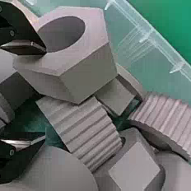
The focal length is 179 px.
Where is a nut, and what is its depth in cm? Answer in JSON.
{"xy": [88, 71], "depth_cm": 15.7}
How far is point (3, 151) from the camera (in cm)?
10.7
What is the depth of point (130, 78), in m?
0.21
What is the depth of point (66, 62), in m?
0.15
